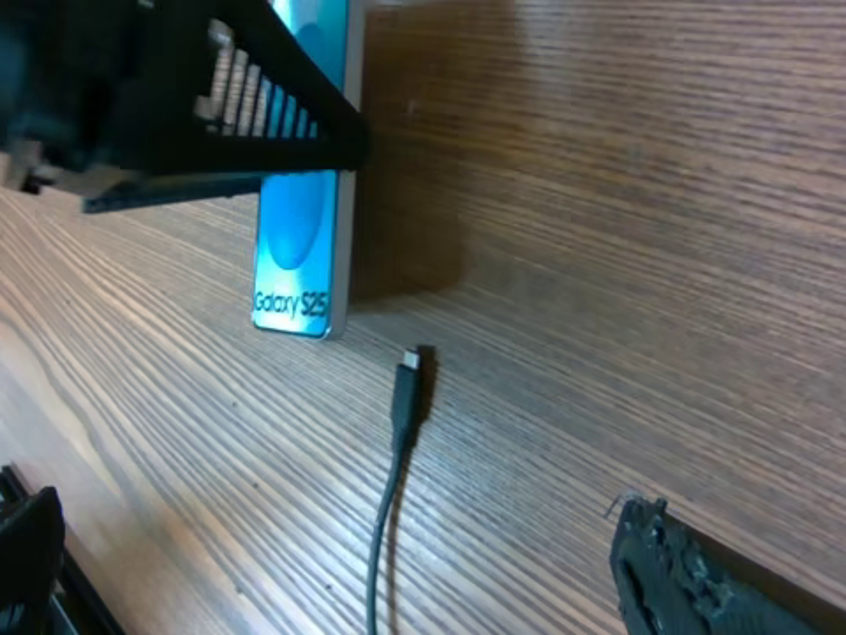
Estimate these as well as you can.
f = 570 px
Current distance from fingertips to the connector at (409, 381)? 0.128 m
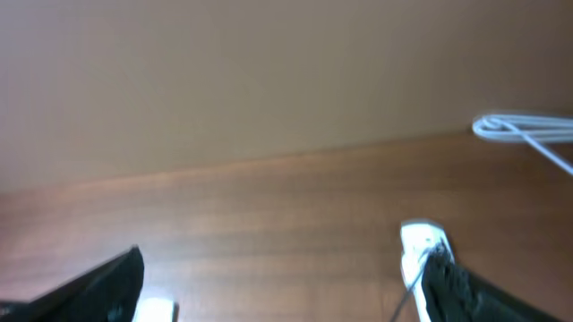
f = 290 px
Current distance from fingertips to the socket at (419, 246)? 0.422 m
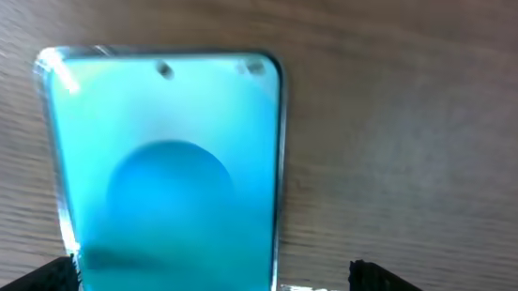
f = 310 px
Current distance from fingertips to the phone at (168, 188)? 0.032 m
